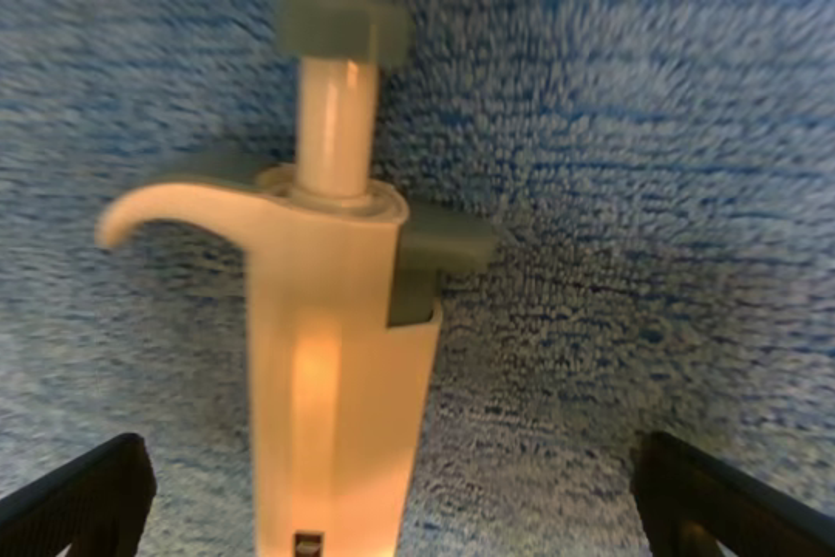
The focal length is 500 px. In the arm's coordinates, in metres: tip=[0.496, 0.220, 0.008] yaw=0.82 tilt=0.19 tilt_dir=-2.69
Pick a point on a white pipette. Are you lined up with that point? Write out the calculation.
White pipette: pixel (337, 389)
Spot straight below the gripper: (381, 465)
Error right in the image ≈ -0.003 m
Error up in the image ≈ 0.026 m
Image right, in the arm's axes = (cos(yaw), sin(yaw)) = (cos(0.82), sin(0.82)) = (0.682, 0.731)
Image up, in the arm's axes = (-sin(yaw), cos(yaw)) = (-0.731, 0.682)
Move = error right × image right + error up × image up = -0.003 × (0.682, 0.731) + 0.026 × (-0.731, 0.682) = (-0.021, 0.016) m
Target = tip + move = (0.496, 0.220) + (-0.021, 0.016) = (0.475, 0.236) m
Length of the move = √((-0.021)² + 0.016²) = 0.026 m
Lined up (within 0.02 m)? 0.026 ≥ 0.02, so no
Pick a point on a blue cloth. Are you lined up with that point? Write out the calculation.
Blue cloth: pixel (670, 232)
Spot straight below the gripper: (381, 465)
Error right in the image ≈ 0.045 m
Error up in the image ≈ 0.045 m
Image right, in the arm's axes = (cos(yaw), sin(yaw)) = (cos(0.82), sin(0.82)) = (0.682, 0.731)
Image up, in the arm's axes = (-sin(yaw), cos(yaw)) = (-0.731, 0.682)
Move = error right × image right + error up × image up = 0.045 × (0.682, 0.731) + 0.045 × (-0.731, 0.682) = (-0.002, 0.064) m
Target = tip + move = (0.496, 0.220) + (-0.002, 0.064) = (0.494, 0.284) m
Length of the move = √((-0.002)² + 0.064²) = 0.064 m
Lined up (within 0.02 m)? 0.064 ≥ 0.02, so no
